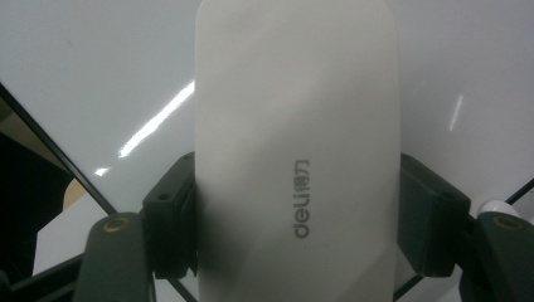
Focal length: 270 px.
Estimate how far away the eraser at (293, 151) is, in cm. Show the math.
Actual span ≈ 6.0 cm
Edges: (195, 151), (399, 151)
Span in pixels = 399 − 195 = 204 px
Distance from the camera = focal length × actual span ÷ span in pixels = 270 × 6.0 ÷ 204 = 7.9 cm
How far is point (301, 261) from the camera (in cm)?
7.9
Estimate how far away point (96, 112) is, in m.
0.099
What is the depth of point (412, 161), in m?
0.084
